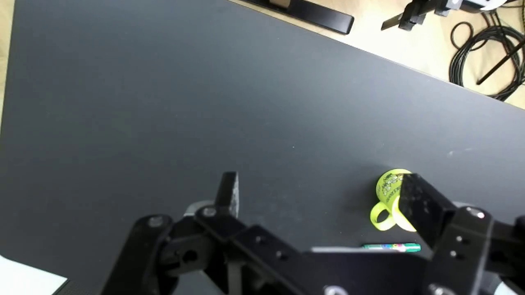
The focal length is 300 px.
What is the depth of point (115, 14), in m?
0.538
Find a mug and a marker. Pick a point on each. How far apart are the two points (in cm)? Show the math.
Mug: pixel (389, 183), depth ~ 56.2 cm
Marker: pixel (409, 246), depth ~ 63.0 cm
Offset across the image ~ 15.6 cm
Depth offset = 63.0 - 56.2 = 6.8 cm
Total distance = sqrt(offset across the image**2 + depth offset**2) = sqrt(15.6**2 + 6.8**2) = 17.0 cm
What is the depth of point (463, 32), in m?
1.222
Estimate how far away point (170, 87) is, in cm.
57.1
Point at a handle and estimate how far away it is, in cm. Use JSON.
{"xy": [383, 225], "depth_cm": 54.5}
